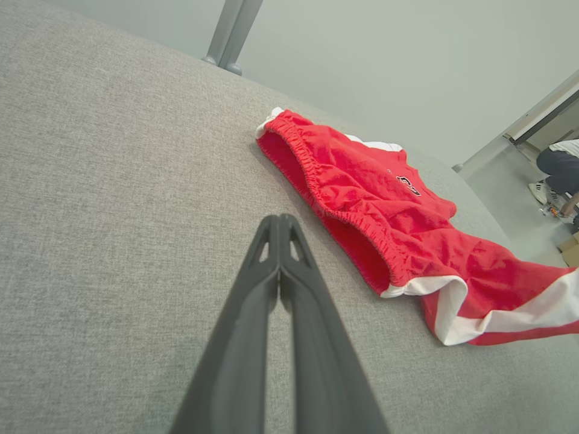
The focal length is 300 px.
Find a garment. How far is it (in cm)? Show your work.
Location: (499, 299)
Endpoints: (265, 154), (574, 332)
Apparent size = √((574 − 265)² + (332 − 154)²) = 357 px
True size ≈ 30.3 cm
Distance = focal length × true size ÷ apparent size = 300 × 30.3 ÷ 357 = 25.5 cm
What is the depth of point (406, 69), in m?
0.78
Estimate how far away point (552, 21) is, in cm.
72.4
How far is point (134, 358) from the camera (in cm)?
14.8
